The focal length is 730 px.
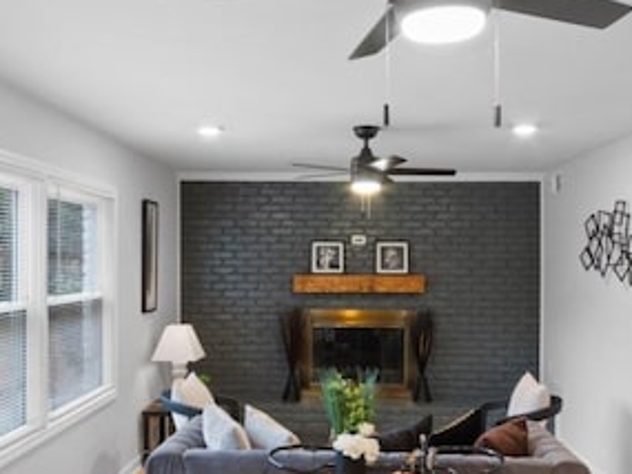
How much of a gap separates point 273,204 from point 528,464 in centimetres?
422

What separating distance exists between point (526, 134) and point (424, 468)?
2515 mm

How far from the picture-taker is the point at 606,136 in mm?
4811

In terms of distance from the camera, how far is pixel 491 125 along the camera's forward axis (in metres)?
4.41

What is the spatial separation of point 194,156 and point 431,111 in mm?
2431

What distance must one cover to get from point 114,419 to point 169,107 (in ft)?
7.61

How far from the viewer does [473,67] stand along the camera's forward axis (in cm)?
310

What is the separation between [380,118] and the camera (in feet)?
13.9

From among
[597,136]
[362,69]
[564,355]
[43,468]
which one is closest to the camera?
[362,69]

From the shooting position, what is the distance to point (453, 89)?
11.5 feet

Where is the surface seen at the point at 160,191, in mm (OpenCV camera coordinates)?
(-1335, -397, 6391)

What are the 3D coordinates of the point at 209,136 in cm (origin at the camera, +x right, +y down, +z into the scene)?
(-69, -67, 483)

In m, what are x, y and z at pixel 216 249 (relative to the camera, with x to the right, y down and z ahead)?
(-0.94, 0.11, 6.99)

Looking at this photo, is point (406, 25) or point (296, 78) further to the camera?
point (296, 78)

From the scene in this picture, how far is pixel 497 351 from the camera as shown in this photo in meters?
6.79

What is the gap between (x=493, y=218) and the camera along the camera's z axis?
6828 mm

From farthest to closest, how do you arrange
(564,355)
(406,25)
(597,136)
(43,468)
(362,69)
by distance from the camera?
1. (564,355)
2. (597,136)
3. (43,468)
4. (362,69)
5. (406,25)

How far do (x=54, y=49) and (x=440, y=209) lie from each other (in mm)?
4579

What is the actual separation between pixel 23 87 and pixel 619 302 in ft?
12.8

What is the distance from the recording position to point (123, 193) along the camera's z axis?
528 centimetres

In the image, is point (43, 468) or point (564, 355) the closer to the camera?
point (43, 468)

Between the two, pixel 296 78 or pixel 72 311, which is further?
pixel 72 311

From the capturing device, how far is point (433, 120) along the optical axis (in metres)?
4.29
